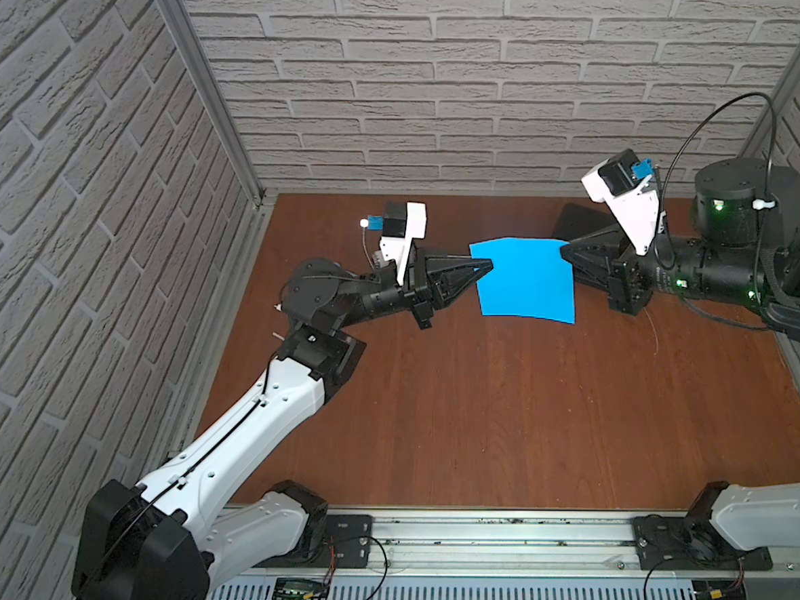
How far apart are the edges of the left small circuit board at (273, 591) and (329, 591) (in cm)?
8.9
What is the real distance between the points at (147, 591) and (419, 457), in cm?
49.2
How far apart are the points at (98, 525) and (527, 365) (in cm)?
68.9
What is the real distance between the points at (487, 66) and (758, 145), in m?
0.642
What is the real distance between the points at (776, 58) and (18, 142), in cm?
125.4
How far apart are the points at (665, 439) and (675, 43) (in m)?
0.749
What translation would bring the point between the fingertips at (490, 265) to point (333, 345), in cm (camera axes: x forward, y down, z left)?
-1.4, 9.3, 18.3
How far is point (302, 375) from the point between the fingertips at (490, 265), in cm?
24.4
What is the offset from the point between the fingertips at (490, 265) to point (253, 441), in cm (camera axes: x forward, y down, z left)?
-11.8, 16.3, 23.3
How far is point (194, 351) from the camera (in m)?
1.005
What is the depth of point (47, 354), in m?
0.645
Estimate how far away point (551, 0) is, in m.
0.901
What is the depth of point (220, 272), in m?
1.120
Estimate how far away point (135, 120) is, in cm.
80.9
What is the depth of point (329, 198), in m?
1.228
